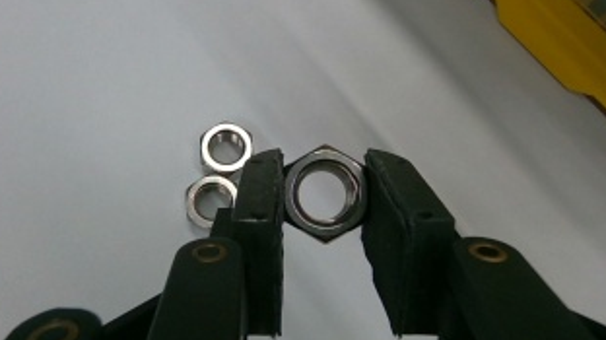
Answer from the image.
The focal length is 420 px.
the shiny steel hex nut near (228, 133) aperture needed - 2 centimeters
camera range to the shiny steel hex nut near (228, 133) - 18 centimeters
